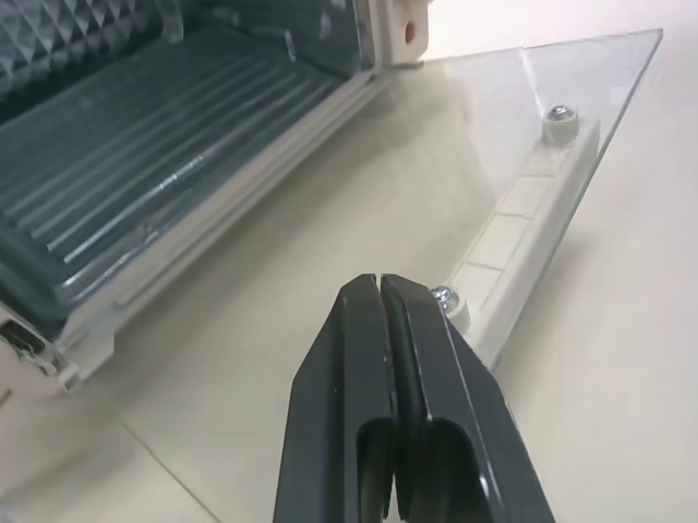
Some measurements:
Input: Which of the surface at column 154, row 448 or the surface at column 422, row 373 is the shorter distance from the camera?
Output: That's the surface at column 422, row 373.
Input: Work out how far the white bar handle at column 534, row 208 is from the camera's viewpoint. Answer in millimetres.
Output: 153 millimetres from the camera.
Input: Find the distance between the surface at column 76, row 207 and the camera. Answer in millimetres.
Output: About 213 millimetres from the camera.
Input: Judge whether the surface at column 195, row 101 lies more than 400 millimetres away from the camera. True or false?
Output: false
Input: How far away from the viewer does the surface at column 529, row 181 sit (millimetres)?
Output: Approximately 163 millimetres.
